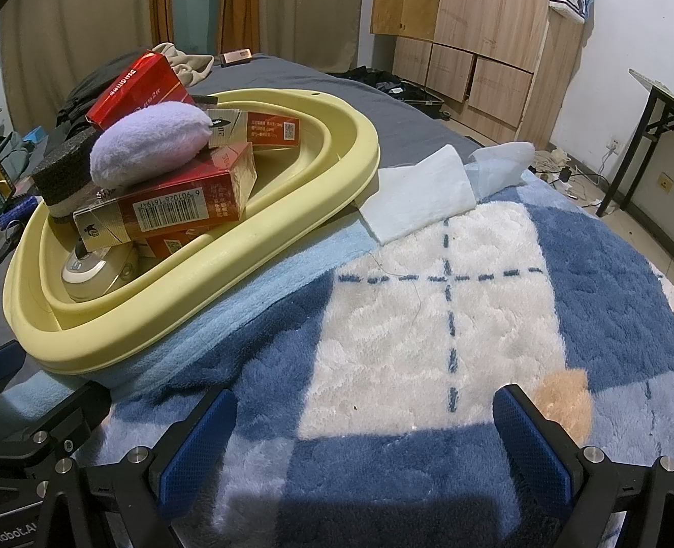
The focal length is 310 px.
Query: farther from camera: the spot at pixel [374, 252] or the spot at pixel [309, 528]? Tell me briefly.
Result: The spot at pixel [374, 252], it's more distant.
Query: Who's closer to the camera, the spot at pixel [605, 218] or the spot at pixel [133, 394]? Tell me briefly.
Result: That's the spot at pixel [133, 394].
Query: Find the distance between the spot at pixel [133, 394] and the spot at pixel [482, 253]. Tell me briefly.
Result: Best guess: 16.1 centimeters.
